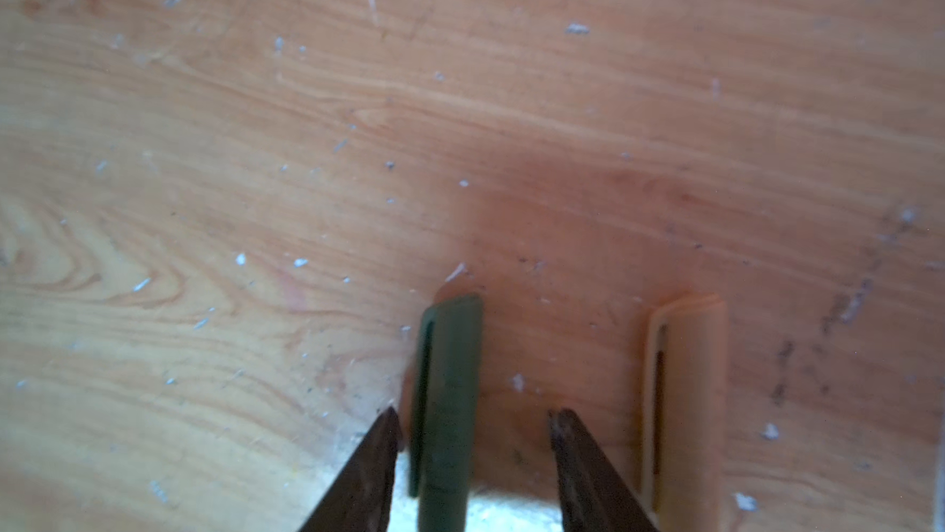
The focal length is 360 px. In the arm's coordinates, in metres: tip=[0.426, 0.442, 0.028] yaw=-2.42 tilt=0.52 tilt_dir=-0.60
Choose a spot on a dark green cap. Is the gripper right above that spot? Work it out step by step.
Dark green cap: at (446, 415)
Going straight down, the gripper lands at: (472, 429)
Offset right in the image ≈ -0.005 m
Offset up in the image ≈ 0.006 m
Image right, in the arm's axes = (cos(yaw), sin(yaw)) = (cos(-2.42), sin(-2.42)) = (-0.751, -0.661)
Image up, in the arm's axes = (-sin(yaw), cos(yaw)) = (0.661, -0.751)
Move = offset right · image right + offset up · image up = -0.005 · (-0.751, -0.661) + 0.006 · (0.661, -0.751) = (0.008, -0.001) m
Target = tip + move = (0.426, 0.442) + (0.008, -0.001) = (0.434, 0.441) m
Distance to move = √(0.008² + (-0.001)²) = 0.008 m
Lined up (within 0.02 m)? 0.008 < 0.02, so yes
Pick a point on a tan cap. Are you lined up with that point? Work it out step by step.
Tan cap: at (684, 415)
Going straight down, the gripper lands at: (472, 429)
Offset right in the image ≈ 0.053 m
Offset up in the image ≈ 0.006 m
Image right, in the arm's axes = (cos(yaw), sin(yaw)) = (cos(-2.42), sin(-2.42)) = (-0.751, -0.661)
Image up, in the arm's axes = (-sin(yaw), cos(yaw)) = (0.661, -0.751)
Move = offset right · image right + offset up · image up = 0.053 · (-0.751, -0.661) + 0.006 · (0.661, -0.751) = (-0.036, -0.040) m
Target = tip + move = (0.426, 0.442) + (-0.036, -0.040) = (0.390, 0.402) m
Distance to move = √((-0.036)² + (-0.040)²) = 0.054 m
Lined up (within 0.02 m)? 0.054 ≥ 0.02, so no
